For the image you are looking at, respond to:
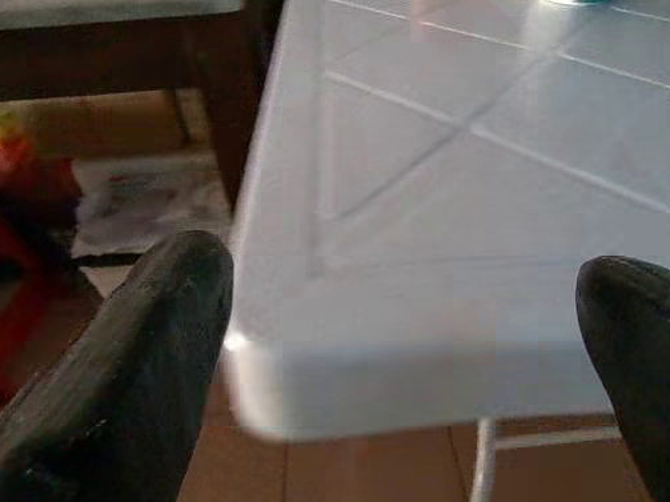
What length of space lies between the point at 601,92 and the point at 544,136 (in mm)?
59

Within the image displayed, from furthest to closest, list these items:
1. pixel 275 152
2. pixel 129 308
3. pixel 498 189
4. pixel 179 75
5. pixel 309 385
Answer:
pixel 179 75 > pixel 275 152 > pixel 498 189 > pixel 309 385 > pixel 129 308

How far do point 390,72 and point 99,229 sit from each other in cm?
82.0

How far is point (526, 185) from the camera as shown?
20.1 centimetres

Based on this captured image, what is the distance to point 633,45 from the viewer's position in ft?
0.99

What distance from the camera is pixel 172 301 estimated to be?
76 mm

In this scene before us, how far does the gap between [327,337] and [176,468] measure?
0.08 metres

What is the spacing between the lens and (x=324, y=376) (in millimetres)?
148

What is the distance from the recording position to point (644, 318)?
0.08 m

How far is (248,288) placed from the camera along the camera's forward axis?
0.564 feet

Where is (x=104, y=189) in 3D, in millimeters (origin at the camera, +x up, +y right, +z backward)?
(118, -440, -1058)

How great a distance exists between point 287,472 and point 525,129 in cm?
78.6

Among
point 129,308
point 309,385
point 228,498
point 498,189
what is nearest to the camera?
point 129,308

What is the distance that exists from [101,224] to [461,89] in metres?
0.86

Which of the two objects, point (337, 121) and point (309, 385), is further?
point (337, 121)

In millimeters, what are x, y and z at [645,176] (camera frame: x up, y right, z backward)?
(29, 121, -201)

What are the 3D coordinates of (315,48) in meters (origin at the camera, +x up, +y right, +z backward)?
(0.126, -0.012, -0.332)

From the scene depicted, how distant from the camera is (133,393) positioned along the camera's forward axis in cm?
6.4

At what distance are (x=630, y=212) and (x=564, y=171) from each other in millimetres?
32

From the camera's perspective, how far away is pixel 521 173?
20.8 centimetres

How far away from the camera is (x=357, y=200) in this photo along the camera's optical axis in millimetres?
203

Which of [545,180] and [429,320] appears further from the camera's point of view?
[545,180]

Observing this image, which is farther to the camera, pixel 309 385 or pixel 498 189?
pixel 498 189
